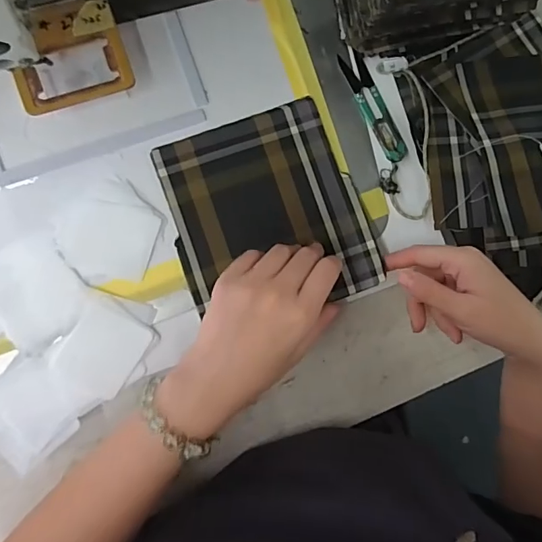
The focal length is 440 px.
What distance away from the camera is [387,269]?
1.154 feet

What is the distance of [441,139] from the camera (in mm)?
357

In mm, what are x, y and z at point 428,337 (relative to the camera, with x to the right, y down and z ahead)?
(144, 57, 400)

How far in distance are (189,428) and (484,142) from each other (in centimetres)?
30.6

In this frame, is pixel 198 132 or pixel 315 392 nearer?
pixel 198 132

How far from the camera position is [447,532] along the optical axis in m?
0.26

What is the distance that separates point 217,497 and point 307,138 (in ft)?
0.91

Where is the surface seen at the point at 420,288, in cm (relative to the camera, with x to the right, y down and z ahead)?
(11.4, 1.1, 32.7)

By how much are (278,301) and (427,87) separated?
0.23 meters

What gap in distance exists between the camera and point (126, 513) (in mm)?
329

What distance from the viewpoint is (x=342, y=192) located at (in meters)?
0.36

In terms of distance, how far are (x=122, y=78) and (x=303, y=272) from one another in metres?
0.20

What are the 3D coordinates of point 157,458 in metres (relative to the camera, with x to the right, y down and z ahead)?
(-0.072, 0.119, 0.339)

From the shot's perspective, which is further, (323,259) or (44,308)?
(44,308)

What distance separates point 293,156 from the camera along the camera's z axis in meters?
0.36

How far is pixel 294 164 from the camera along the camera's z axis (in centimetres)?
36.4

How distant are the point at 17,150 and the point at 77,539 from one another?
0.883 feet

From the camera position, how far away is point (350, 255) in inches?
14.37

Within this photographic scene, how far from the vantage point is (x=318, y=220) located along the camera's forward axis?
367 mm

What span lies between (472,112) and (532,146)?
5.8 cm

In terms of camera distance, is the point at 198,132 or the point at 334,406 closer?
the point at 198,132
